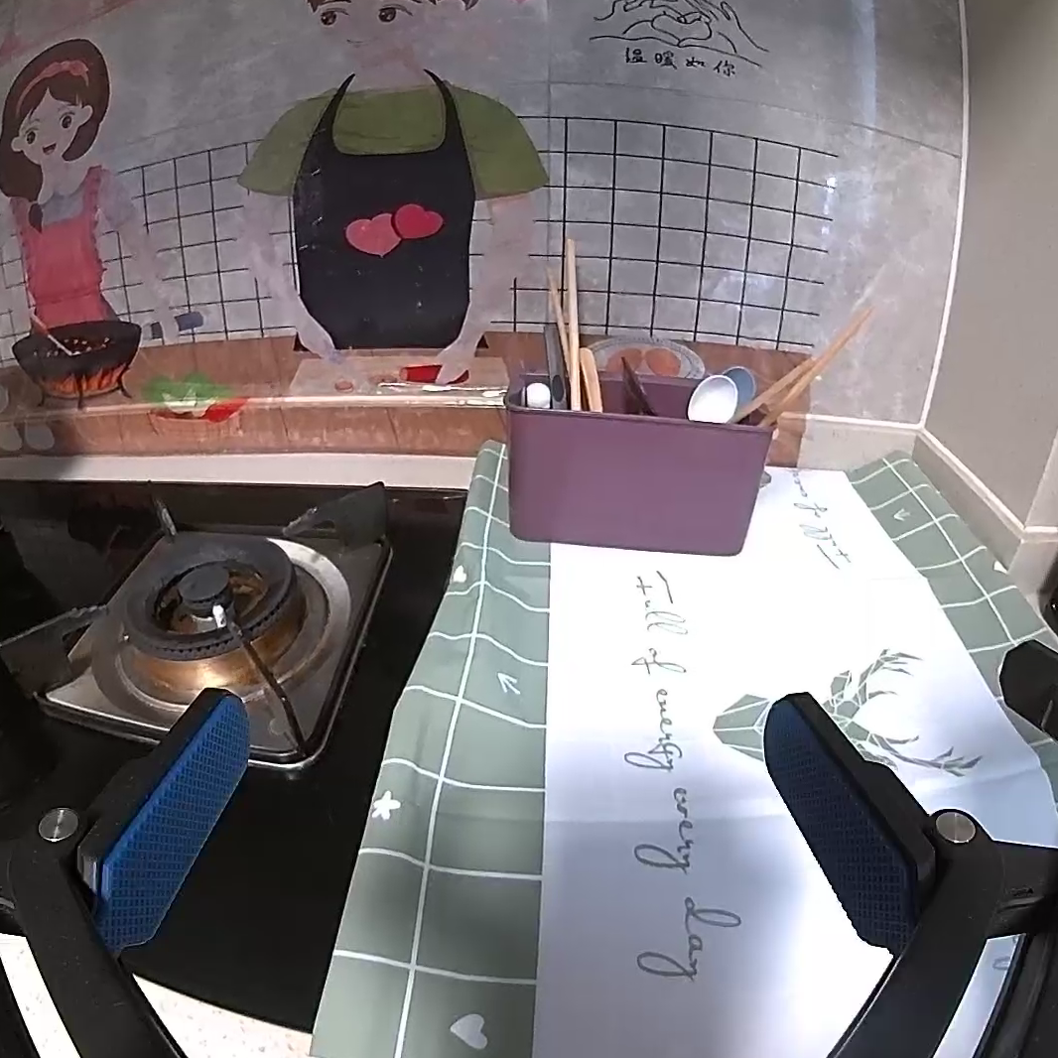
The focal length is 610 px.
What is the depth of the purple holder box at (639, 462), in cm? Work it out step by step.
Actual size ≈ 17.9 cm
Opposite edges: (508, 455), (763, 470)
Size in the image = sqrt((763 - 508)^2 + (470 - 455)^2) = 255 px
Distance from the camera = focal length * actual size / size in the image = 610 * 17.9 / 255 = 42.8 cm
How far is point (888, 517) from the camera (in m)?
0.472
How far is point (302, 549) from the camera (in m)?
0.427
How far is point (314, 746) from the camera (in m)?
0.280
